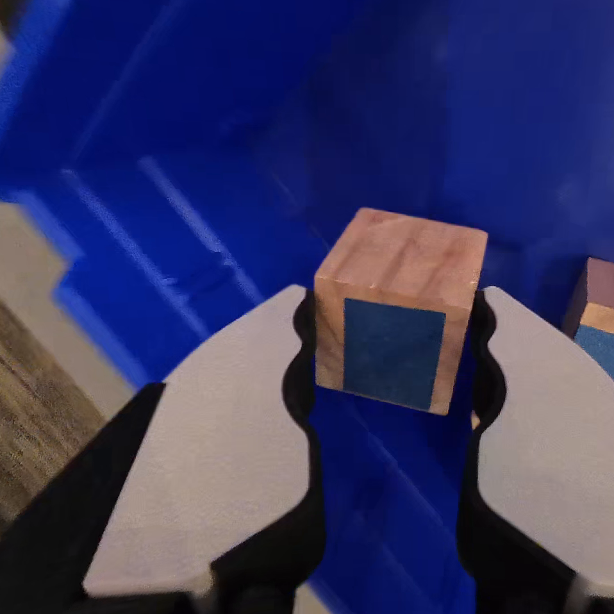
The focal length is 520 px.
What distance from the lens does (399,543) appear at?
173 millimetres

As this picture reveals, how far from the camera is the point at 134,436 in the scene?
0.087m

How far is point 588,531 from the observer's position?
62mm

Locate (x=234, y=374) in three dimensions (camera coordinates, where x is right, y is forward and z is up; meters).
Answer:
(-0.012, 0.099, -0.013)

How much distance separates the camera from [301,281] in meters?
0.198

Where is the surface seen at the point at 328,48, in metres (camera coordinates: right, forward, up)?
(0.010, 0.185, 0.090)

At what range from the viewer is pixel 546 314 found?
0.185m

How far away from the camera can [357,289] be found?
0.124m

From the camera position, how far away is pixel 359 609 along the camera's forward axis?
6.08 inches

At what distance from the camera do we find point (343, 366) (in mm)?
140

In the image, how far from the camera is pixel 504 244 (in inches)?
7.17
